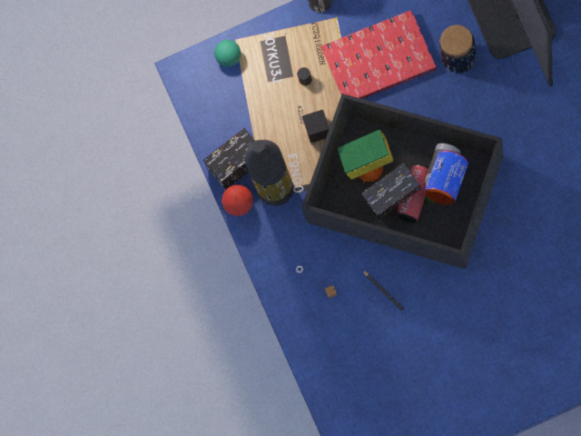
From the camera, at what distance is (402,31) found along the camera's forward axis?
524.2cm

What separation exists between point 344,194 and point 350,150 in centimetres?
12.8

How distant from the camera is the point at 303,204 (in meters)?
5.03

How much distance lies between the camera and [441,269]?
199.48 inches

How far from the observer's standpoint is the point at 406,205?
506.7 cm

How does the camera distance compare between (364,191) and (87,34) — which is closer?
(364,191)

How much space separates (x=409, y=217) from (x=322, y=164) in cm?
24.2

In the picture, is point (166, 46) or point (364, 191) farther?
point (166, 46)

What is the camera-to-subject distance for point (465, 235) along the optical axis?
5081 millimetres

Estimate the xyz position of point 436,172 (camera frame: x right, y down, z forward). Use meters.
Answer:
(0.340, -0.107, 4.978)

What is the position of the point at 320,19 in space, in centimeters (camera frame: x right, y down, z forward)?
(7.3, -49.3, 530.2)

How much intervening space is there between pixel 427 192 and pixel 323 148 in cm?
27.7

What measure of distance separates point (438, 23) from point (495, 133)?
0.32 meters

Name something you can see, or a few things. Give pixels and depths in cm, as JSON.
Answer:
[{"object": "box", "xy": [230, 159], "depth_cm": 514.4}, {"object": "jar", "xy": [457, 49], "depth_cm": 510.6}]

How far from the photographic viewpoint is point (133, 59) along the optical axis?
5991 mm

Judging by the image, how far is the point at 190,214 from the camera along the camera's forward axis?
19.124 feet

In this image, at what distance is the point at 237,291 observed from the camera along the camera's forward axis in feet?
18.85

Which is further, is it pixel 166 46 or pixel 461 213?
pixel 166 46
